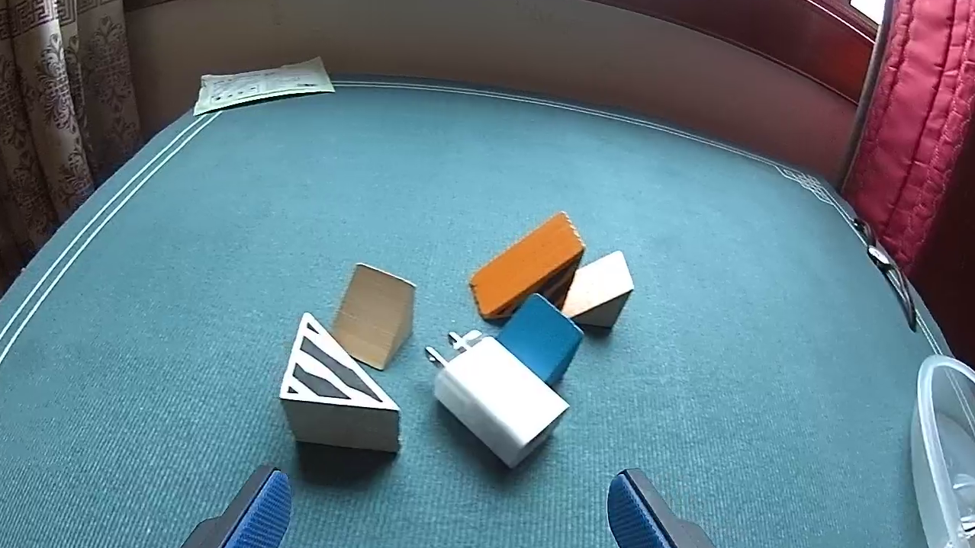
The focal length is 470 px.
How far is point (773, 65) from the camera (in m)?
0.420
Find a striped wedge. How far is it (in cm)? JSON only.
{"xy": [335, 390], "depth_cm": 15.4}
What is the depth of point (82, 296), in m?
0.211
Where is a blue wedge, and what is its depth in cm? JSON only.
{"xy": [542, 337], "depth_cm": 19.3}
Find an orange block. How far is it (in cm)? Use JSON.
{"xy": [525, 272], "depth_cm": 21.6}
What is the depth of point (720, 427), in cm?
19.1
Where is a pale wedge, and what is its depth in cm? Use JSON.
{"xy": [597, 288], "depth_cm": 22.1}
